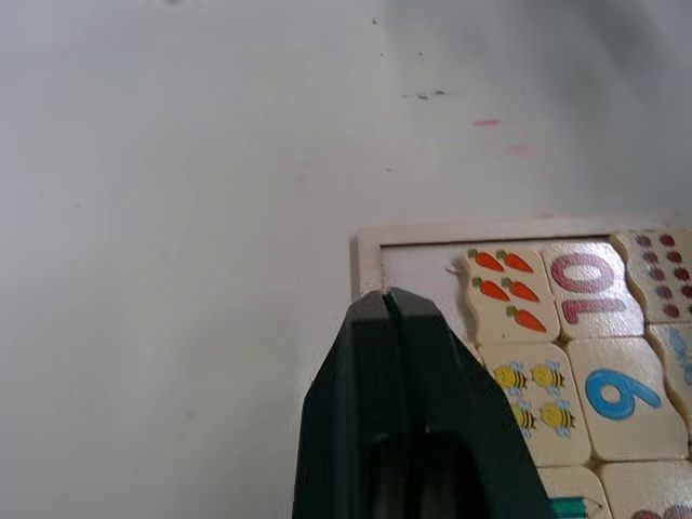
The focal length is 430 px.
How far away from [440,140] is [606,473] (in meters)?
0.136

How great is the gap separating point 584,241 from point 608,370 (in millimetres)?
50

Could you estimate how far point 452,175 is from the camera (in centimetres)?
17.7

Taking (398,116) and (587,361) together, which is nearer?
(587,361)

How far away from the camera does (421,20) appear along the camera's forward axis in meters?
0.227

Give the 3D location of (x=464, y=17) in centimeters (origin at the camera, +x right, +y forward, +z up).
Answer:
(6.3, 22.7, 13.1)

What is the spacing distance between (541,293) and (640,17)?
17.9cm

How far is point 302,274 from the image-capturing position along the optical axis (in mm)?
159

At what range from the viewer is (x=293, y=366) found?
5.60 inches

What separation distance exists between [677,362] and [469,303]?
0.215 feet

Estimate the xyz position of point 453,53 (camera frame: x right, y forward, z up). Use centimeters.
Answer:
(5.4, 21.4, 10.5)

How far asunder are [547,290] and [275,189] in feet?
0.365

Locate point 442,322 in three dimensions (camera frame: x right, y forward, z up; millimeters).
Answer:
(18, 81, -12)

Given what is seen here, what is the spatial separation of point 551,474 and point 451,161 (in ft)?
0.395

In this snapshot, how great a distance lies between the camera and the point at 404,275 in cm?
15.5

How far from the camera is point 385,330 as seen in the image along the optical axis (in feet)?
0.255

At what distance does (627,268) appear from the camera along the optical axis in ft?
0.488

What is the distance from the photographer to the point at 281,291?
0.511ft

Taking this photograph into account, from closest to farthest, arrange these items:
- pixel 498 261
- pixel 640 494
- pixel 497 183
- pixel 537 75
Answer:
pixel 640 494 < pixel 498 261 < pixel 497 183 < pixel 537 75

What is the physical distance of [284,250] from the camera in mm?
164

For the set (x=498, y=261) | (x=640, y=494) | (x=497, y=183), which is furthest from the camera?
(x=497, y=183)

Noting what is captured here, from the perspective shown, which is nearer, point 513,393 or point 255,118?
point 513,393

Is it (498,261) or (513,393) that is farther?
(498,261)
